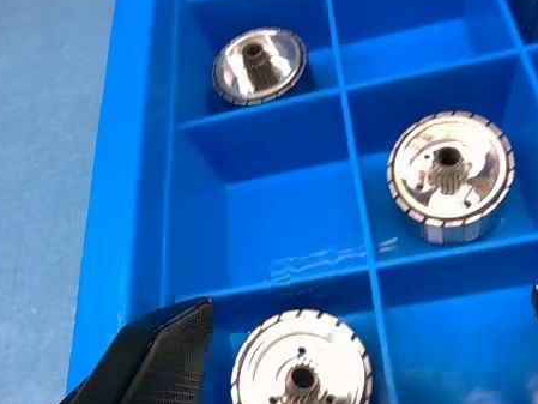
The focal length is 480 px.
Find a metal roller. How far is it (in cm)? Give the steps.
Position in the image: (452, 162)
Opposite edges: (414, 123), (493, 223)
Apparent span = sqrt((493 - 414)**2 + (223 - 123)**2) = 127 px
True span ~ 4.0 cm
Distance = focal length * true span / apparent span = 480 * 4.0 / 127 = 15.1 cm
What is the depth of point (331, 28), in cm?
16.7
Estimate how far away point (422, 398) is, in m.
0.142
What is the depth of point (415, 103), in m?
0.158
